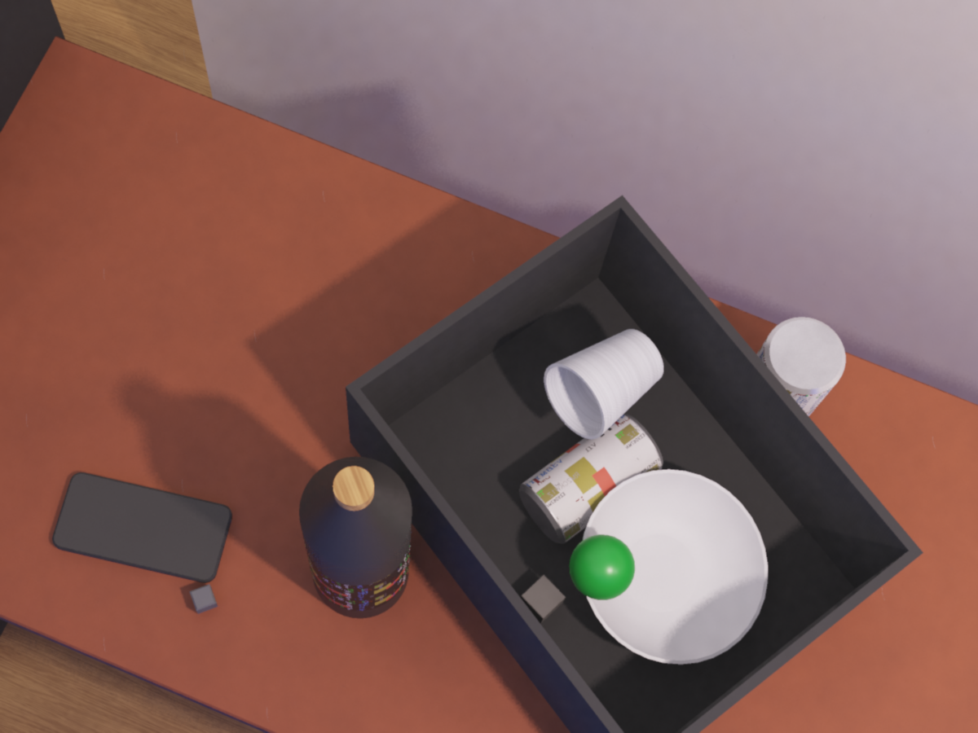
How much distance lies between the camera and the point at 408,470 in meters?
1.369

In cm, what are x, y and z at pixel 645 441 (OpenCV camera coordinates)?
(14.2, 6.7, 149.2)

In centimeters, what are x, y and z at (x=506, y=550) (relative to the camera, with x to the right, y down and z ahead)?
(1.6, 16.9, 152.0)

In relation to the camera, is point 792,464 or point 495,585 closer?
point 495,585

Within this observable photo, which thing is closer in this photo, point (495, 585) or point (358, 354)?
point (495, 585)

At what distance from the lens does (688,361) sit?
5.050 ft

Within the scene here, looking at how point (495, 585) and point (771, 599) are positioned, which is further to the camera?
point (771, 599)

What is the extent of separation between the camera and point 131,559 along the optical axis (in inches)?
58.74

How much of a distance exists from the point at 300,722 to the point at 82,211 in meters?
0.538

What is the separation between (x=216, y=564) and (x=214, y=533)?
2.9cm

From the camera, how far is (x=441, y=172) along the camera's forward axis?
224.8 cm

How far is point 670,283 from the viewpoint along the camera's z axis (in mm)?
1460

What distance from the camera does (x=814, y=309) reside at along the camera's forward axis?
2.178m

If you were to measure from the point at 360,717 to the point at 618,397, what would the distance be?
0.366 meters

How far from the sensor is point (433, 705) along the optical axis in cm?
147.4

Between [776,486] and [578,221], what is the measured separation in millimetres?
759

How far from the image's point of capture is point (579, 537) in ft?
5.012
